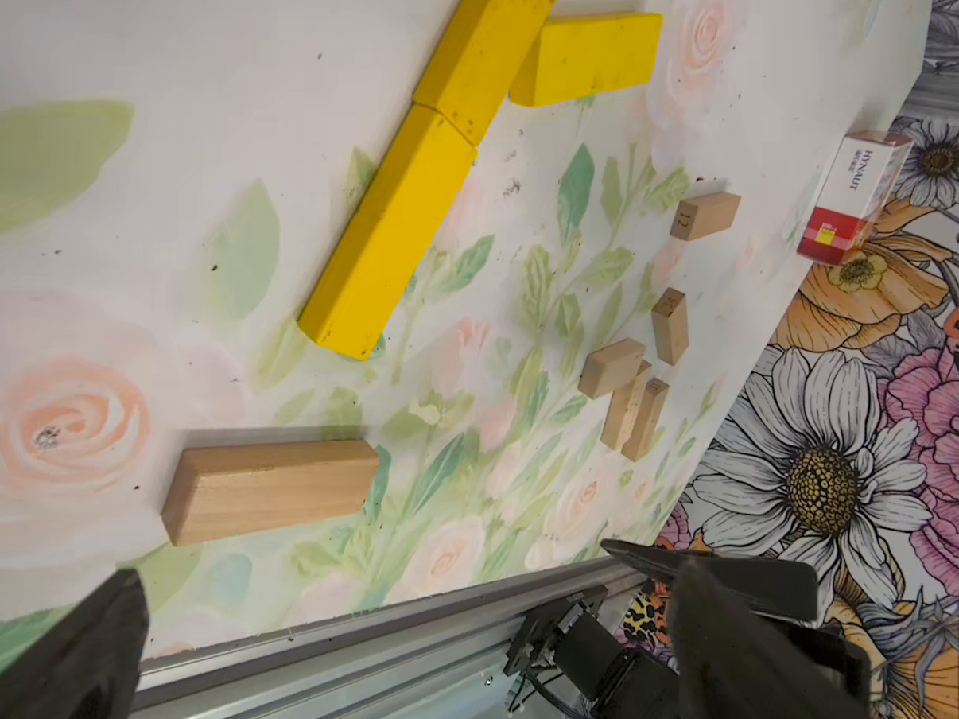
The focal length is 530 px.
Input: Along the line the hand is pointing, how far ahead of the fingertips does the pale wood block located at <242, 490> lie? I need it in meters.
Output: 0.087 m
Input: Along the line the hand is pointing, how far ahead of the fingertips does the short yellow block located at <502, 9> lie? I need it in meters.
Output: 0.151 m
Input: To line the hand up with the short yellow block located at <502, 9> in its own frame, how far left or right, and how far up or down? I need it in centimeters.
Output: right: 3.2 cm; up: 8.8 cm
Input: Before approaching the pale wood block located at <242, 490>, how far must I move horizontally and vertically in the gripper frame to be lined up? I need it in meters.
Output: left: 0.064 m; down: 0.063 m
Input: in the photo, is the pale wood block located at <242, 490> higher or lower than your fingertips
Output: higher
